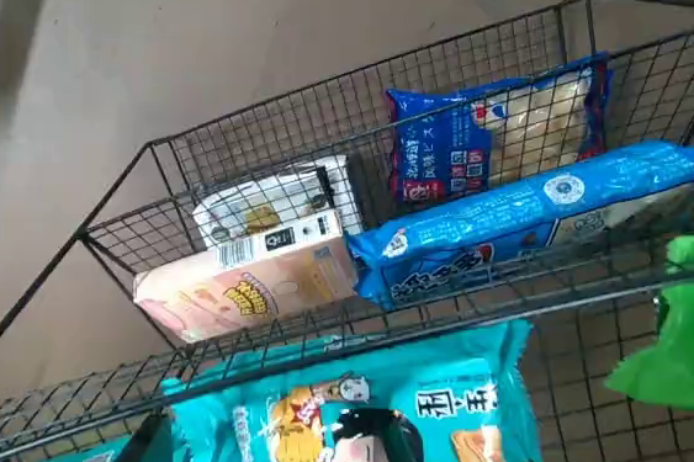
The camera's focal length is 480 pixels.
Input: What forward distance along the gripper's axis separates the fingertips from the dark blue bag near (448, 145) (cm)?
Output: approximately 28.3cm
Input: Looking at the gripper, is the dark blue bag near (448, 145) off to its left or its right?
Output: right
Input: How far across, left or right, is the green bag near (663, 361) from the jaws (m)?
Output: 0.116m right
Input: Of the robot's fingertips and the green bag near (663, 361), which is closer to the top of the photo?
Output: the green bag near (663, 361)
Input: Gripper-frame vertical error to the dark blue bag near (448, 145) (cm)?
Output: 12.7cm up
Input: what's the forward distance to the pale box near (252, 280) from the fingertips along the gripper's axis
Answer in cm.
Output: approximately 18.2cm
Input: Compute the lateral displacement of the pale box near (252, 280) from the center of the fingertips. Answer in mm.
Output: 26mm left
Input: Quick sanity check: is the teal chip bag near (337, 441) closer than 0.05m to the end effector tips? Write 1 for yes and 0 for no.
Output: 1
